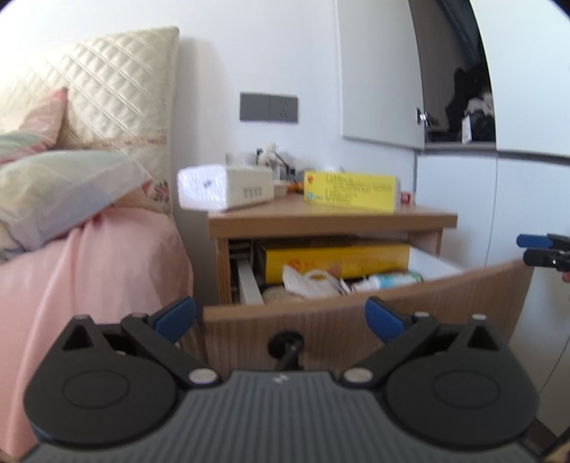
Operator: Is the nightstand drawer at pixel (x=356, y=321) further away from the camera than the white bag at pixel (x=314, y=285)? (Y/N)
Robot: N.
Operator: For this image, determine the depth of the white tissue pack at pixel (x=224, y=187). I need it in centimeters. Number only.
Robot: 32.2
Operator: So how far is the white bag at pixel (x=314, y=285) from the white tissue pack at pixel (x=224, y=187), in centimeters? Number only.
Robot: 17.5
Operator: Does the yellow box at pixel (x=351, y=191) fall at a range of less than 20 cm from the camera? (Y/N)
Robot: N.
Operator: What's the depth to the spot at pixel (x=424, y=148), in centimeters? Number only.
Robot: 83.5
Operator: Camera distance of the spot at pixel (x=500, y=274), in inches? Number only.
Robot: 7.7
